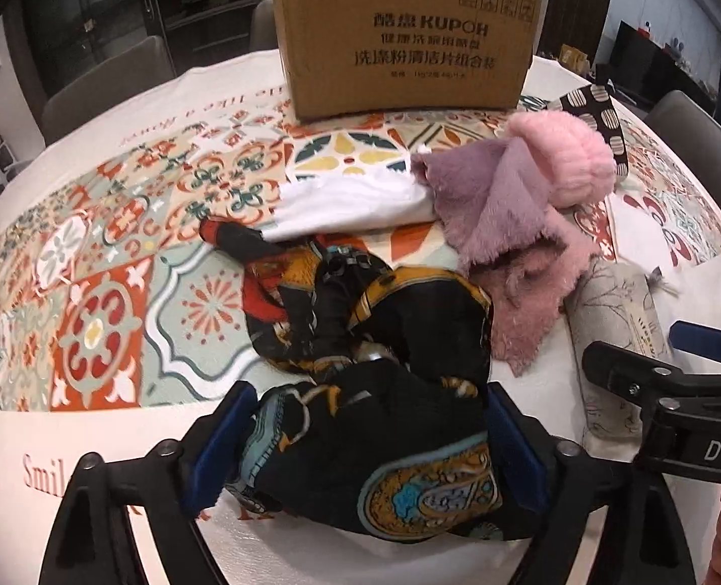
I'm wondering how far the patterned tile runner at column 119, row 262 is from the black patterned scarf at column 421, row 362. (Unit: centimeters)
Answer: Roughly 20.6 centimeters in a straight line.
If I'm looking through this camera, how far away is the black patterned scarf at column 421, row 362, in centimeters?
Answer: The black patterned scarf at column 421, row 362 sits about 9.5 centimeters away.
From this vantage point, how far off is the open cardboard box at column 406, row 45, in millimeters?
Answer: It's about 190 millimeters away.
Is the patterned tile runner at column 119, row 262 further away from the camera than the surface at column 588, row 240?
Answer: Yes
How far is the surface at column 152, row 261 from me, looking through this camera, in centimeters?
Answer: It's 16.5 centimeters away.
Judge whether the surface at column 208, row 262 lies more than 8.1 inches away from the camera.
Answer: No
